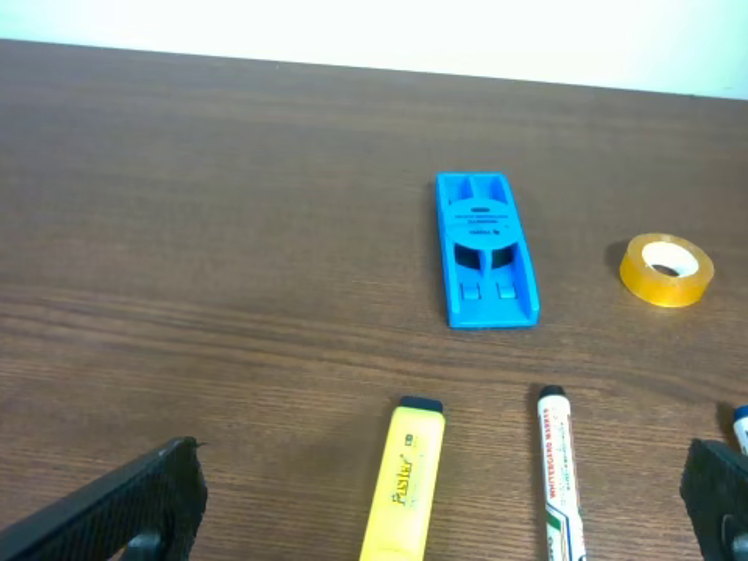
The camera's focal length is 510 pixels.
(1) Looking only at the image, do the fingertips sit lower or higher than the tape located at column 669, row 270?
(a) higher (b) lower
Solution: (b) lower
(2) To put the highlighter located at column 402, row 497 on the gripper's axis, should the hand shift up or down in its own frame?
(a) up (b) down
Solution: (b) down
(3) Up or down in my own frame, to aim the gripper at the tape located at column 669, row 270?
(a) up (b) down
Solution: (b) down
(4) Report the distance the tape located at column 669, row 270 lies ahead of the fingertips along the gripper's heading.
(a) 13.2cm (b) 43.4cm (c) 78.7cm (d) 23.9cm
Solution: (d) 23.9cm
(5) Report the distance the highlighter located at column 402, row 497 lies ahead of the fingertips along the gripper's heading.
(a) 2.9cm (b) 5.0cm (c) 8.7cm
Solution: (c) 8.7cm
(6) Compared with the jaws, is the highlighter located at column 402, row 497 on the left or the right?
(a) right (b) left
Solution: (b) left
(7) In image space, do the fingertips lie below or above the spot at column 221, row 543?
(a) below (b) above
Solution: (b) above
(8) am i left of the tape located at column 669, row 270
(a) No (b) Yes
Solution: (b) Yes
